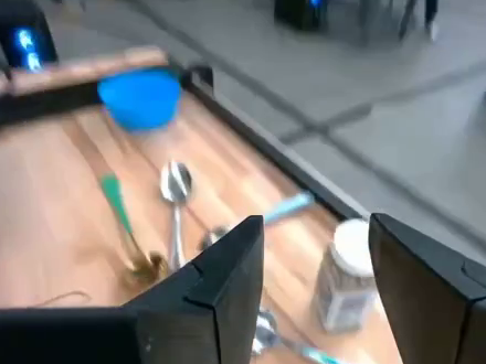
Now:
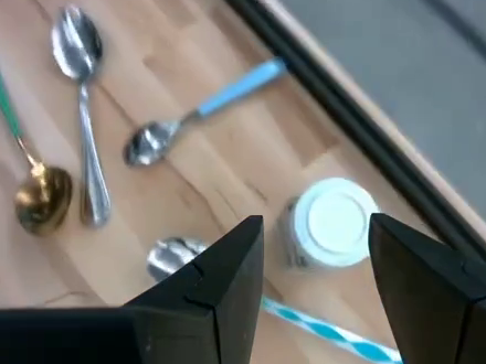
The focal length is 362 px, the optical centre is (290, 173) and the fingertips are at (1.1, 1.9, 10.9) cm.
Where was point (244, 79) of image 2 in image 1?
[283, 205]
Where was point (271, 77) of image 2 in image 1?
[302, 204]
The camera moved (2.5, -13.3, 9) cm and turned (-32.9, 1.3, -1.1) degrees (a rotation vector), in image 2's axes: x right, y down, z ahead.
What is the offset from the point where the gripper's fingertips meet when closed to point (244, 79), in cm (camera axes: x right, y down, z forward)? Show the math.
Match in image 1: (283, 205)
Lens distortion: small
Without the rotation = (283, 205) rotated by (32.9, -1.3, 1.1) degrees = (275, -19)
Disparity in y = -19 - 79 = -98 px
Pixels from centre = -19 - 173 = -192 px
Depth = (focal length * move down - pixels from centre * move ahead) / disparity = (362 * (-13.3) - (-192) * 9) / (-98) = (-4814.6 - (-1728)) / (-98) = -3086.6 / (-98) = 31.5 cm
Right of the camera = (x - centre x) * depth / focal length = (244 - 290) * 31.5 / 362 = -4.0 cm
Down from the camera = (y - centre y) * depth / focal length = (79 - 173) * 31.5 / 362 = -8.2 cm
From the fingertips = (right, down, depth) - fingertips = (-4.0, -8.2, 31.5) - (1.1, 1.9, 10.9) = (-5.1, -10.1, 20.6) cm
Between the fingers? no
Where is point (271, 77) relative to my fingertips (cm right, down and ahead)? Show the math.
Match in image 1: (302, 204)
Lens distortion: small
Without the rotation = (302, 204) rotated by (32.9, -1.3, 1.1) degrees = (296, -19)
Disparity in y = -19 - 77 = -96 px
Pixels from centre = -19 - 173 = -192 px
Depth = (focal length * move down - pixels from centre * move ahead) / disparity = (362 * (-13.3) - (-192) * 9) / (-96) = (-4814.6 - (-1728)) / (-96) = -3086.6 / (-96) = 32.2 cm
Right of the camera = (x - centre x) * depth / focal length = (271 - 290) * 32.2 / 362 = -1.7 cm
Down from the camera = (y - centre y) * depth / focal length = (77 - 173) * 32.2 / 362 = -8.5 cm
From the fingertips = (right, down, depth) - fingertips = (-1.7, -8.5, 32.2) - (1.1, 1.9, 10.9) = (-2.8, -10.4, 21.3) cm
Between the fingers? no
